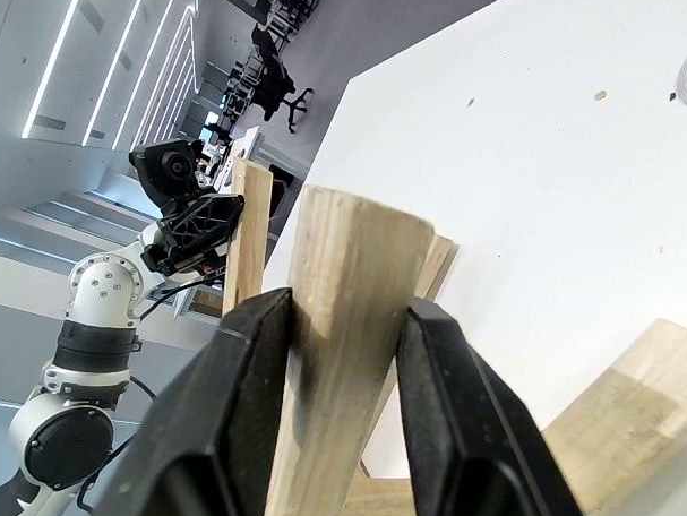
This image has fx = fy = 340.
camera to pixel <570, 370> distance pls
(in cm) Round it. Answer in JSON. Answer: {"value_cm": 19}
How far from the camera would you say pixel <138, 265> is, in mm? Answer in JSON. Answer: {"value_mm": 352}
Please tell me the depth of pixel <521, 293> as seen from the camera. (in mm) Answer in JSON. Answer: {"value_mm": 236}
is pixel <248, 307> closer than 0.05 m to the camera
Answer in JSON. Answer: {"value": false}
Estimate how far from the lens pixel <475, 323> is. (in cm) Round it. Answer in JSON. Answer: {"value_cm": 26}
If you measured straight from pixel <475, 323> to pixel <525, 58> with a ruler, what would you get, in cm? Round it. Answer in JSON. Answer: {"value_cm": 25}
